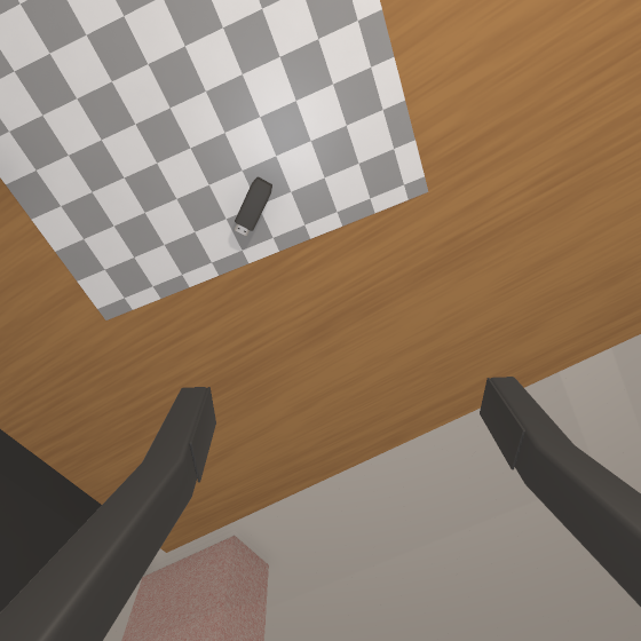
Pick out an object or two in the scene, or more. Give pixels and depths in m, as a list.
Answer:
- plug (253, 206): 0.339 m

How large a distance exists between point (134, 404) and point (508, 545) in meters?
1.74

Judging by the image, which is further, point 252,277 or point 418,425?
point 418,425

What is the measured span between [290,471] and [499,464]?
3.844 ft

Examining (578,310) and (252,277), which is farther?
(578,310)

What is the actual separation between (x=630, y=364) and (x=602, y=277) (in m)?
1.09

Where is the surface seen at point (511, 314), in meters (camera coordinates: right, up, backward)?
(0.196, 0.006, -0.416)

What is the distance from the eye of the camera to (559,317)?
42.1 centimetres

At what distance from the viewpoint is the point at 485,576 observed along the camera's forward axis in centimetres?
173.4

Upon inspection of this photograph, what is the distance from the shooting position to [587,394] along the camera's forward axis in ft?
4.23

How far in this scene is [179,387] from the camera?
43.8 centimetres

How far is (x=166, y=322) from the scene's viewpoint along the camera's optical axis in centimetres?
40.0

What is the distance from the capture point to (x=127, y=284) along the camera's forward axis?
0.38 metres

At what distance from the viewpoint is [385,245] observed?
0.38 m

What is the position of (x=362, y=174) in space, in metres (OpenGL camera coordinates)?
(0.035, 0.124, -0.344)

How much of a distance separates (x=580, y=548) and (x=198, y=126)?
210.2 centimetres

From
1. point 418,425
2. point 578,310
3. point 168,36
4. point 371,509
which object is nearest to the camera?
point 168,36

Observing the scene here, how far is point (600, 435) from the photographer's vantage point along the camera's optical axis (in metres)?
1.38
